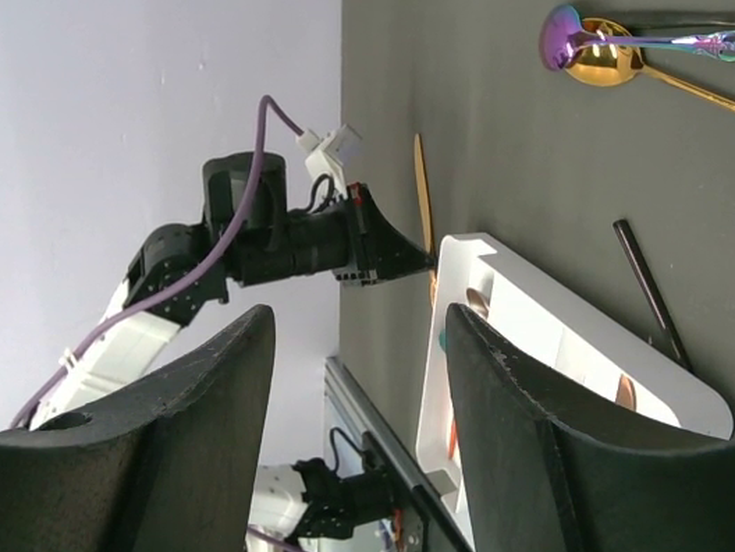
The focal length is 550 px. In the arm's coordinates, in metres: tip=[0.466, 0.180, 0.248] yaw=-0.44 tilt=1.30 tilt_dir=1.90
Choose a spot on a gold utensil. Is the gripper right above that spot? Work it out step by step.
Gold utensil: pixel (603, 66)
Going straight down, the gripper lands: right of the picture
Offset right in the picture: about -0.130 m
Offset up in the picture: about 0.108 m
Picture right, in the arm's axes = (cos(yaw), sin(yaw)) = (cos(-0.44), sin(-0.44)) = (0.905, -0.426)
Picture up, in the arm's axes = (-sin(yaw), cos(yaw)) = (0.426, 0.905)
Move = offset right * picture right + offset up * picture up = -0.130 * (0.905, -0.426) + 0.108 * (0.426, 0.905) = (-0.072, 0.153) m
Goal = tip + move = (0.466, 0.180) + (-0.072, 0.153) = (0.394, 0.333) m
Length of the move = sqrt((-0.072)^2 + 0.153^2) = 0.169 m
Lined up (within 0.02 m)? 0.169 >= 0.02, so no
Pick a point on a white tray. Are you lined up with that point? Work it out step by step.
White tray: pixel (538, 314)
Going straight down, the gripper lands: right of the picture
Offset right in the picture: about -0.173 m
Offset up in the picture: about -0.059 m
Picture right, in the arm's axes = (cos(yaw), sin(yaw)) = (cos(-0.44), sin(-0.44)) = (0.905, -0.426)
Picture up, in the arm's axes = (-sin(yaw), cos(yaw)) = (0.426, 0.905)
Move = offset right * picture right + offset up * picture up = -0.173 * (0.905, -0.426) + (-0.059) * (0.426, 0.905) = (-0.182, 0.020) m
Goal = tip + move = (0.466, 0.180) + (-0.182, 0.020) = (0.284, 0.200) m
Length of the move = sqrt((-0.182)^2 + 0.020^2) = 0.183 m
Lined up (within 0.02 m)? 0.183 >= 0.02, so no
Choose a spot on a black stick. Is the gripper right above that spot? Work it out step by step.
Black stick: pixel (621, 227)
Going straight down, the gripper lands: right of the picture
Offset right in the picture: about -0.117 m
Offset up in the picture: about 0.008 m
Picture right, in the arm's axes = (cos(yaw), sin(yaw)) = (cos(-0.44), sin(-0.44)) = (0.905, -0.426)
Picture up, in the arm's axes = (-sin(yaw), cos(yaw)) = (0.426, 0.905)
Move = offset right * picture right + offset up * picture up = -0.117 * (0.905, -0.426) + 0.008 * (0.426, 0.905) = (-0.102, 0.057) m
Goal = tip + move = (0.466, 0.180) + (-0.102, 0.057) = (0.364, 0.237) m
Length of the move = sqrt((-0.102)^2 + 0.057^2) = 0.117 m
Lined up (within 0.02 m)? 0.117 >= 0.02, so no
